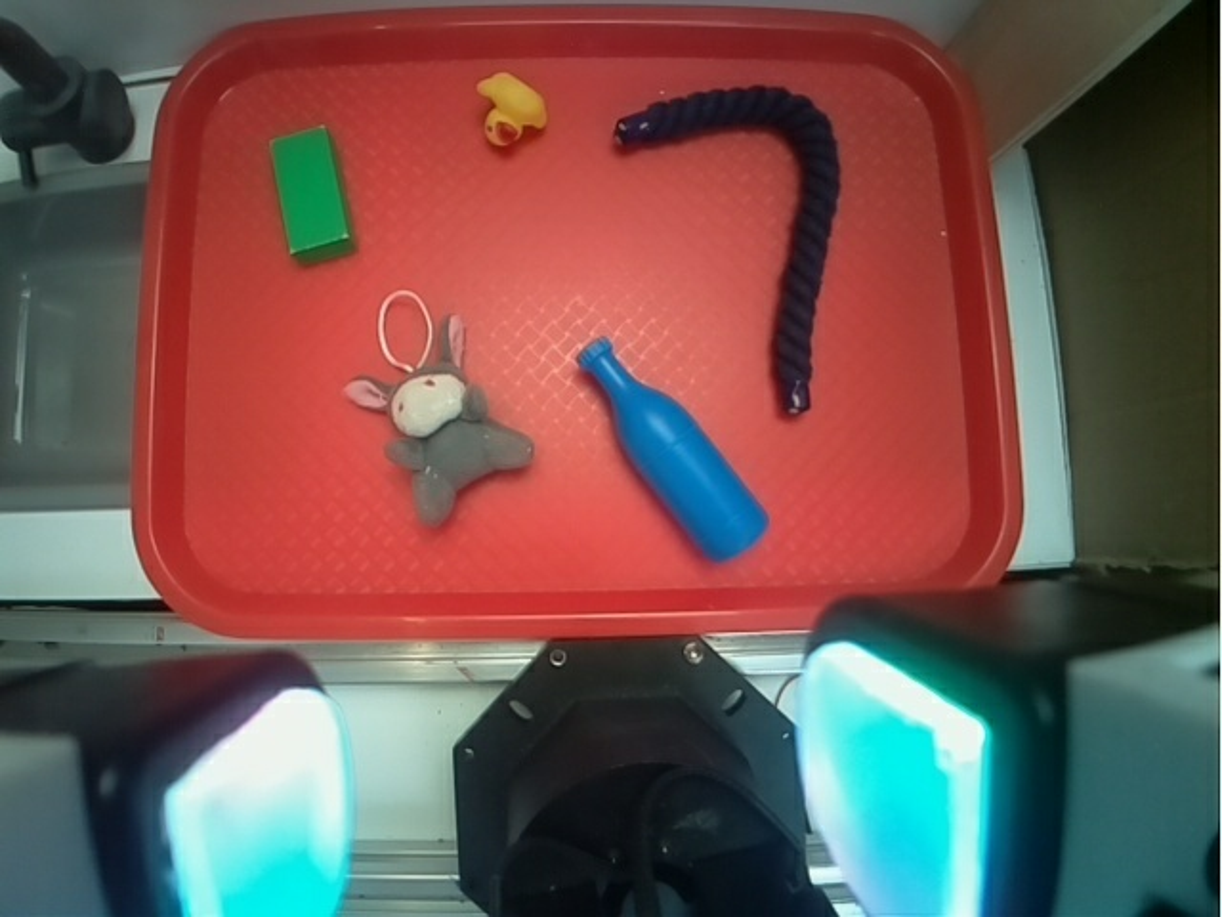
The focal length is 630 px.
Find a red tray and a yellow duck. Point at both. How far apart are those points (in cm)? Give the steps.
Red tray: at (212, 516), depth ≈ 29.2 cm
Yellow duck: at (510, 109), depth ≈ 29.8 cm
Offset across the image ≈ 24.1 cm
Depth offset = 29.8 - 29.2 = 0.6 cm
Distance = √(offset across the image² + depth offset²) = √(24.1² + 0.6²) = 24.1 cm
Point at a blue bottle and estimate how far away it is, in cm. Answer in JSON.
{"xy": [674, 455], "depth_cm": 28.0}
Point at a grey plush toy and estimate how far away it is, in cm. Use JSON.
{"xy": [443, 432], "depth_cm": 28.5}
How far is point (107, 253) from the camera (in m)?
0.312
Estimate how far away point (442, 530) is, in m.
0.294
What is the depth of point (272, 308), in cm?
29.9
